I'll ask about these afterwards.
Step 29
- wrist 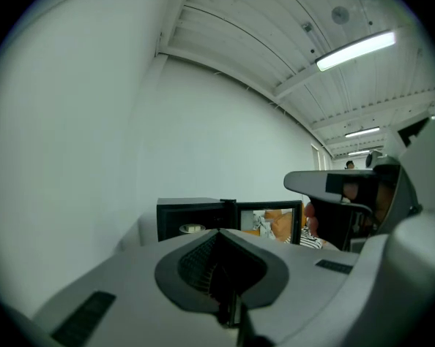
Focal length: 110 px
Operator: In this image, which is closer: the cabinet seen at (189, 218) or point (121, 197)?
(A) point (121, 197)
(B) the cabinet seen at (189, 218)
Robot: B
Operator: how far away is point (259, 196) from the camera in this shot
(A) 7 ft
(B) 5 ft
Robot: B
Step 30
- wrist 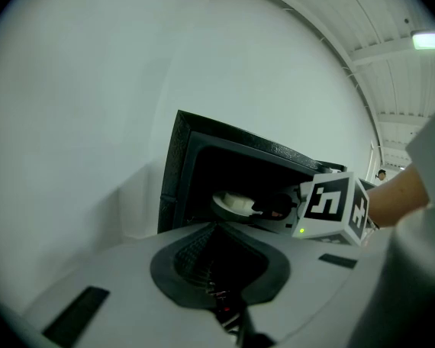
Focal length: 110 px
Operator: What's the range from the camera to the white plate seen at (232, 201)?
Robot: 1 ft.
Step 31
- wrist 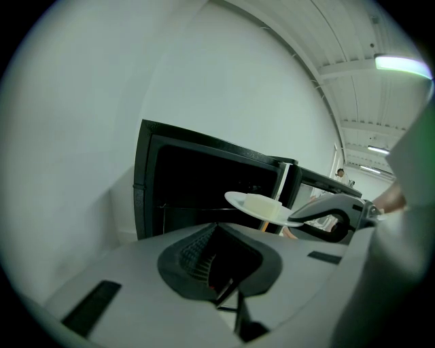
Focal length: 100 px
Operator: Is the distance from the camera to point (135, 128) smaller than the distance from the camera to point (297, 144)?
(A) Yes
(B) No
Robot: A
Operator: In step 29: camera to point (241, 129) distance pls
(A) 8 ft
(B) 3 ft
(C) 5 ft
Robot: C
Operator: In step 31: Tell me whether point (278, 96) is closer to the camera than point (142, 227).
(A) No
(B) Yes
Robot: A
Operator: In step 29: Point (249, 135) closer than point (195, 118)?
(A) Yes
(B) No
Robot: B
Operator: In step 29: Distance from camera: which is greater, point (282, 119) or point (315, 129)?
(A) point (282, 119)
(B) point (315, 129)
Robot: B
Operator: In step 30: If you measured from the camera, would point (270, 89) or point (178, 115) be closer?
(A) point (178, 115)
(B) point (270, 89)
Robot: A
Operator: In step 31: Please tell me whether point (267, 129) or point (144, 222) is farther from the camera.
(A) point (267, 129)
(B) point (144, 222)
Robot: A
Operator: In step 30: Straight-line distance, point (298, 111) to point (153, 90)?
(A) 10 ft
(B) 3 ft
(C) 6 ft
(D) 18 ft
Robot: B
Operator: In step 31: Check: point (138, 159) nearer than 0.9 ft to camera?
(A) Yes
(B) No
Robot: A
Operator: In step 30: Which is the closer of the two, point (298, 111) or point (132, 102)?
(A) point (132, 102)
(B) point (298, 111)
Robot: A
